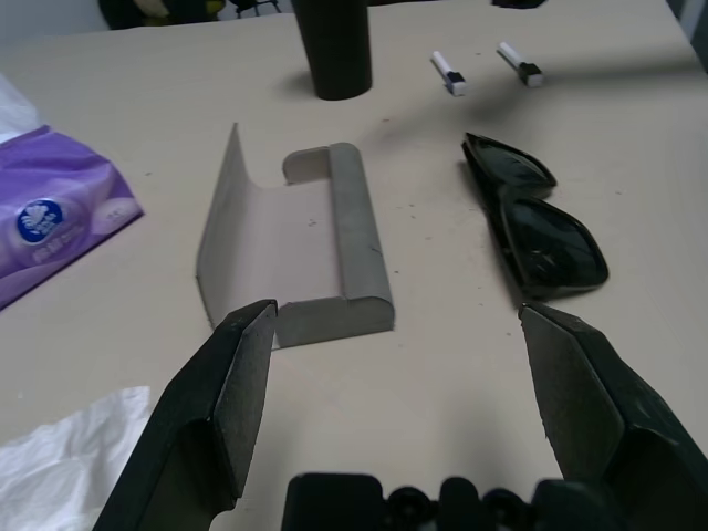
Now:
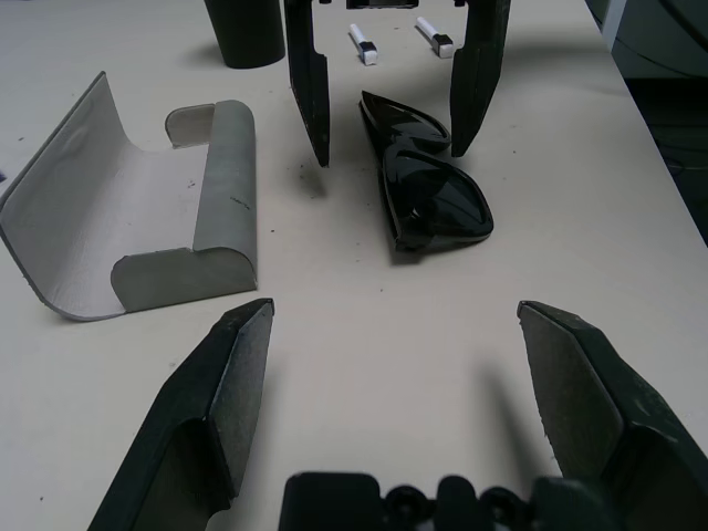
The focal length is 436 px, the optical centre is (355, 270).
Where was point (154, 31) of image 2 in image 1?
[242, 60]
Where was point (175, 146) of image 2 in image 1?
[289, 183]
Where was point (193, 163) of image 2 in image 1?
[311, 203]
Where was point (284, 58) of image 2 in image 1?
[372, 87]
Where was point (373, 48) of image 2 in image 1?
[461, 79]
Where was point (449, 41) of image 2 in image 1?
[537, 70]
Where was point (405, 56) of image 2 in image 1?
[491, 86]
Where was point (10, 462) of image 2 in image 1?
hidden
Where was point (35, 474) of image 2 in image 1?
hidden
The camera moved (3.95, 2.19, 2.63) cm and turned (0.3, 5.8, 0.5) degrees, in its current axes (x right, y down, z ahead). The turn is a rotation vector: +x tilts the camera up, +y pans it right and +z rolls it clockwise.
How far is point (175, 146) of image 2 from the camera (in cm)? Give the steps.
In image 1: (289, 183)
Lens distortion: small
With the camera's turn undone = (289, 183) rotated by (-0.3, -5.8, -0.5) degrees = (242, 184)
Disparity in x = 242 - 175 = 67 px
Pixels from centre = 242 - 355 = -113 px
Depth = (focal length · move right - pixels from centre · move ahead) / disparity = (436 · 3.95 - (-113) · 2.63) / 67 = (1722.2 - (-297.19)) / 67 = 2019.39 / 67 = 30.1 cm
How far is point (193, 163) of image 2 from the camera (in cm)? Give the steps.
In image 1: (311, 203)
Lens distortion: small
With the camera's turn undone = (311, 203) rotated by (-0.3, -5.8, -0.5) degrees = (265, 205)
Disparity in x = 265 - 193 = 72 px
Pixels from centre = 265 - 355 = -90 px
Depth = (focal length · move right - pixels from centre · move ahead) / disparity = (436 · 3.95 - (-90) · 2.63) / 72 = (1722.2 - (-236.7)) / 72 = 1958.9 / 72 = 27.2 cm
